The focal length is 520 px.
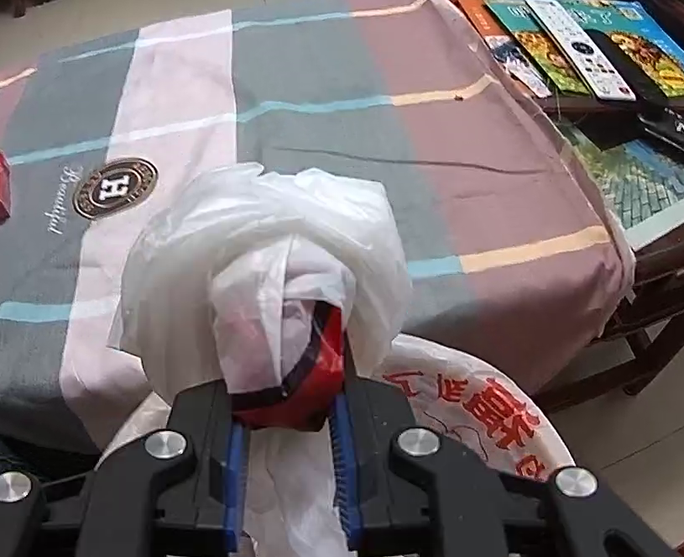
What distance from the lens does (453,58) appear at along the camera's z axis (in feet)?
1.709

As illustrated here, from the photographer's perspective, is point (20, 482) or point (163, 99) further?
point (163, 99)

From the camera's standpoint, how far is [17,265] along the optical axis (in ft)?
1.209

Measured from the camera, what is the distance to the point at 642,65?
1.571ft

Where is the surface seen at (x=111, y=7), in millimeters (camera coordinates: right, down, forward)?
(-963, -1126, 1798)

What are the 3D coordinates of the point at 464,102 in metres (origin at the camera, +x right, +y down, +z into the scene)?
(0.122, -0.168, 0.474)

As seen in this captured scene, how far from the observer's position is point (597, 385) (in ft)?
2.361

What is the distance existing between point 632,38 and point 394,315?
23.99 inches

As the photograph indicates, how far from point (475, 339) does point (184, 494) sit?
0.302 meters

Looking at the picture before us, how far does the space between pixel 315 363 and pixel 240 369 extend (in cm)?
1.3

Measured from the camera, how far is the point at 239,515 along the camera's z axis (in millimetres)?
73

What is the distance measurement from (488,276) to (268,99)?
0.284 metres

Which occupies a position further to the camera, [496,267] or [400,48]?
[400,48]

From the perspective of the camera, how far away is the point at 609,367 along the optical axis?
2.472ft

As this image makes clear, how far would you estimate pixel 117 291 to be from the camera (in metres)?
0.352

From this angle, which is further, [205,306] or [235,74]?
[235,74]

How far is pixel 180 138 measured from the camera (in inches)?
18.12
